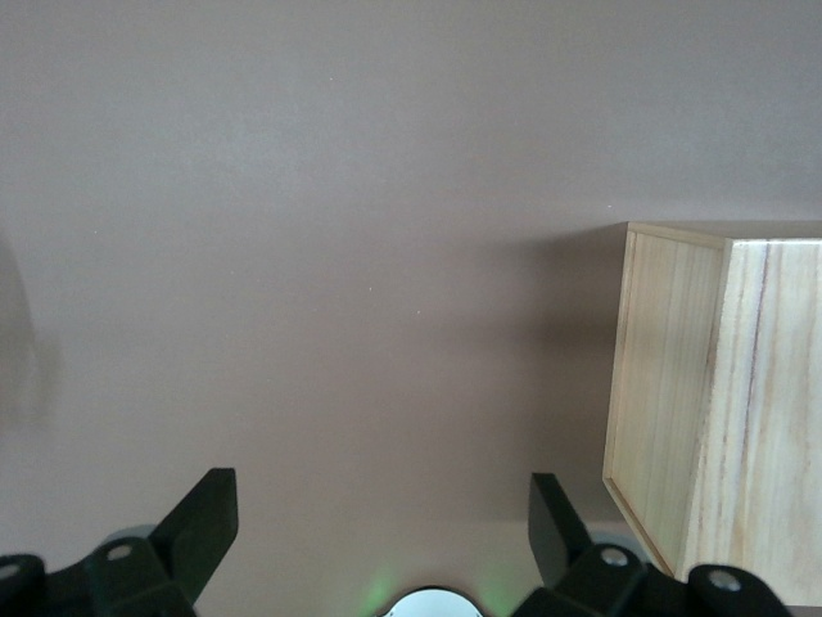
How far ahead of your fingertips is the block, counting only the way the gripper faces? (Unit: cm) Number only. 26.3
To get my fingers lined up with the block, which way and how far do I move sideways? (Unit: cm) right: 27.1
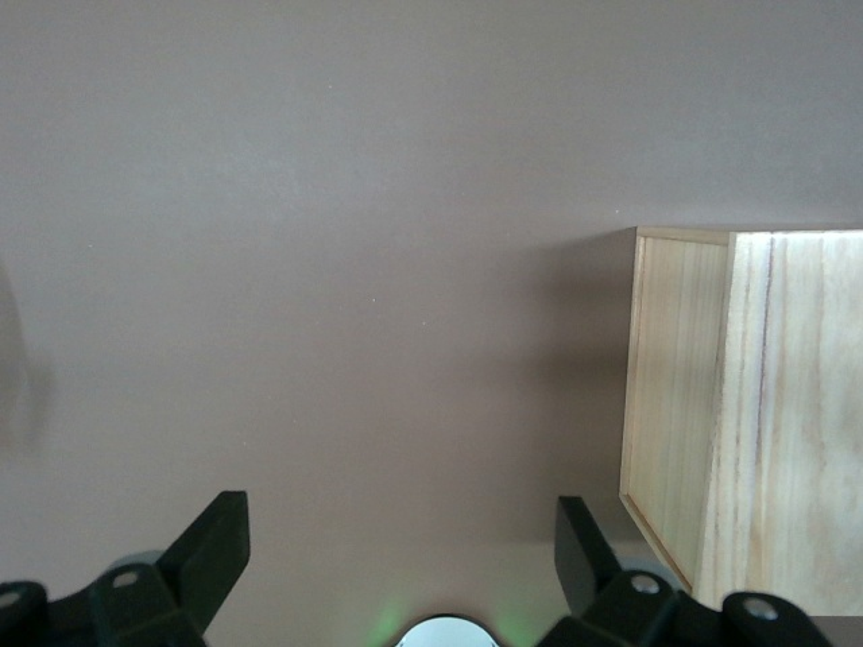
How far ahead of your fingertips is the block, counting only the way the gripper faces? (Unit: cm) Number only. 27.0
To get my fingers lined up with the block, which way and how far do I move sideways? (Unit: cm) right: 27.0
